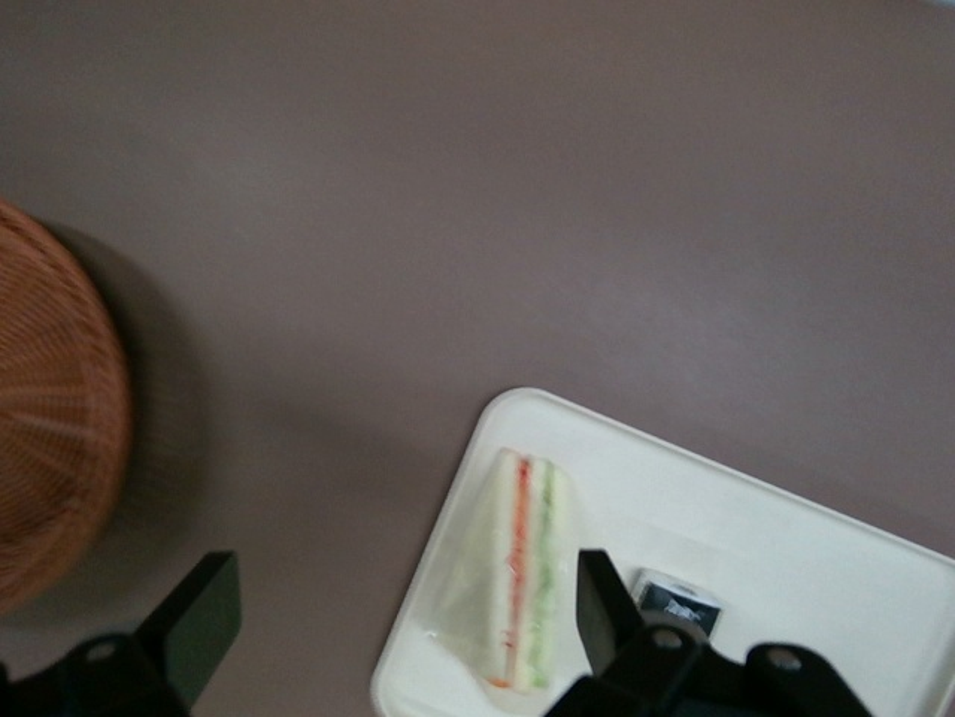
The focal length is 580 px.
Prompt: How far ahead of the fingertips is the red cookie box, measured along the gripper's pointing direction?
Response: I can't see the red cookie box here.

Prompt: Where in the image can you see the basket?
Response: (47, 433)

Prompt: At which pixel can you see any tray, and how far away, in mm?
Response: (776, 568), 397 millimetres

